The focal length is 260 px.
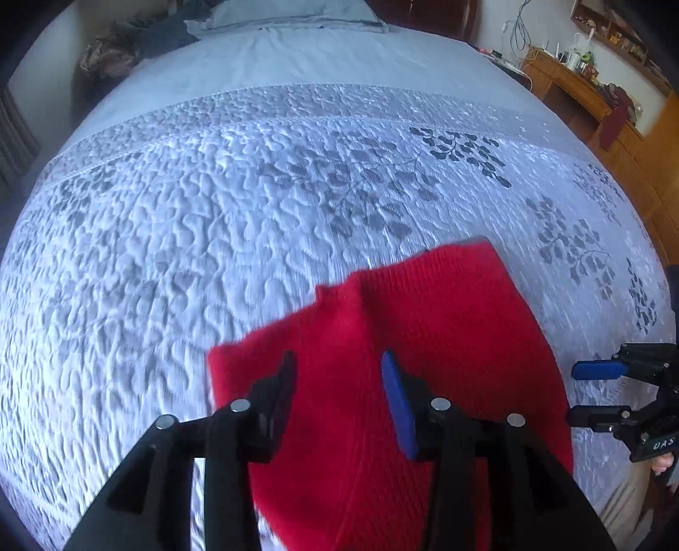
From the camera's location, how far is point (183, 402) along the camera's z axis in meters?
0.146

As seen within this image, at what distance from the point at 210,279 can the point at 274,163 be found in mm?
157

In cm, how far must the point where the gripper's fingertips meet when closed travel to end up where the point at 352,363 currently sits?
1.7

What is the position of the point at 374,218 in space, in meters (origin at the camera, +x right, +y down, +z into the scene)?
(0.035, -0.070, 0.250)

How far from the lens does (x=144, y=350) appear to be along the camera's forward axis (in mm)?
158

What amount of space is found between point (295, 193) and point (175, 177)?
0.497 ft

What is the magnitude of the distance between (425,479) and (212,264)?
0.221 metres

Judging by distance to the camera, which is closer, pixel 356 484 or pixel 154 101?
pixel 356 484

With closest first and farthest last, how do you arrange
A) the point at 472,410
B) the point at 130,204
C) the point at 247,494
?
the point at 247,494 < the point at 472,410 < the point at 130,204

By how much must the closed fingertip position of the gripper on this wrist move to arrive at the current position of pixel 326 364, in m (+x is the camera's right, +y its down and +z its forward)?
(-0.007, 0.009, 0.013)

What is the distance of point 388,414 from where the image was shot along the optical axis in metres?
0.127

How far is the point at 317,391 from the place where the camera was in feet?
0.441

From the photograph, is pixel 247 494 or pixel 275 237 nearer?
pixel 247 494

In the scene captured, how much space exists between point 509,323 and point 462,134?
1.237ft

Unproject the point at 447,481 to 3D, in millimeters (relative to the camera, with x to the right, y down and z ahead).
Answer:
(27, 47, 46)

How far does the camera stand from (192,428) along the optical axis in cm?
6.8

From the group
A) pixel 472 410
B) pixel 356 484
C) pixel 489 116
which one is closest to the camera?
pixel 356 484

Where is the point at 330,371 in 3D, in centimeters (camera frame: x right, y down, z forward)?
(-0.5, 4.7, 14.1)

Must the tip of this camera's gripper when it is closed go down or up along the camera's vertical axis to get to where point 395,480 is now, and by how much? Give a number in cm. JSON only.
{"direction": "down", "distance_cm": 6.6}

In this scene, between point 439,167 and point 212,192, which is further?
point 439,167

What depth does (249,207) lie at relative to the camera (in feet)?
0.777

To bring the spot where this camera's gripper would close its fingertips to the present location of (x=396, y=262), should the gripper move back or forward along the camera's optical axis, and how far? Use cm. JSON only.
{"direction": "forward", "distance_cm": 7.4}

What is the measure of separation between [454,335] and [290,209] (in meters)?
0.183

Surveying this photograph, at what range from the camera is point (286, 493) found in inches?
4.02

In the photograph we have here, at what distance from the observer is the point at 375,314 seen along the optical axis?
16.7 centimetres

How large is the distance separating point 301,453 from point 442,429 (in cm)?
8.4

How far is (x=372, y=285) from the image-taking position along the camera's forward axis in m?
0.184
